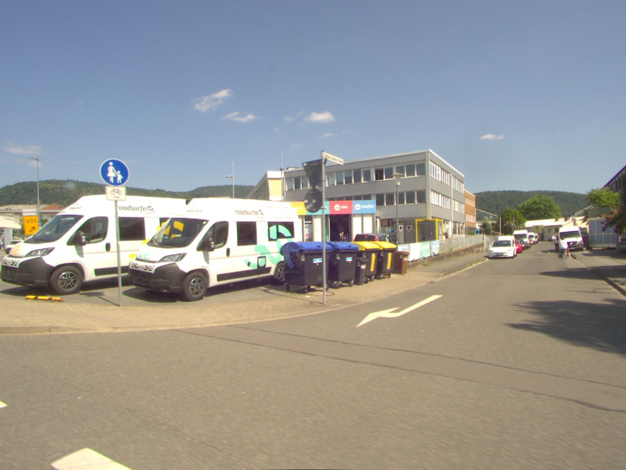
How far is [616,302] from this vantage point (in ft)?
31.3

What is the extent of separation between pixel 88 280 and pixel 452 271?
1634cm

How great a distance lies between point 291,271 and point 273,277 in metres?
1.29

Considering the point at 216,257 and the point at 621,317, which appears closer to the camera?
the point at 621,317

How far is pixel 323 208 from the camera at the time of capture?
381 inches

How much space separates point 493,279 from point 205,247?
467 inches

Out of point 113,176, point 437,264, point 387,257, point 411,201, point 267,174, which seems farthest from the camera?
point 267,174

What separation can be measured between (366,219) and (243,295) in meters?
30.2

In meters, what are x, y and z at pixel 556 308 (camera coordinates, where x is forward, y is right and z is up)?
(8.72, 5.48, -1.60)

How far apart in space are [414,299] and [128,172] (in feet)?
26.0

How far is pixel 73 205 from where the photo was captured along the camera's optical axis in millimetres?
11026

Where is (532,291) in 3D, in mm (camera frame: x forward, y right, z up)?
(11503, 6518, -1634)

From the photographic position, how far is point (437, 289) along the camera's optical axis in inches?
513

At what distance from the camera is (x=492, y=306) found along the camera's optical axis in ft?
29.5

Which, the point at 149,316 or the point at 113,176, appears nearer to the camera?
the point at 149,316

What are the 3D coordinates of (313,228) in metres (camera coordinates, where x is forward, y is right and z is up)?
(39.86, 0.02, 0.62)

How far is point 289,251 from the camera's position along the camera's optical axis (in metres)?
11.3

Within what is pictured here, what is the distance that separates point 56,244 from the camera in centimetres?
963

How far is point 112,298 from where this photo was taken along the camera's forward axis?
942cm

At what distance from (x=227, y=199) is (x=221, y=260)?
6.09 ft

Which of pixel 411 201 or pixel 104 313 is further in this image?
pixel 411 201

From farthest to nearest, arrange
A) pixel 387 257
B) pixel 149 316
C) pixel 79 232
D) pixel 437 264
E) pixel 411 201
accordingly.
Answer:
pixel 411 201 → pixel 437 264 → pixel 387 257 → pixel 79 232 → pixel 149 316

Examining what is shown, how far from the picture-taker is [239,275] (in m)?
10.9
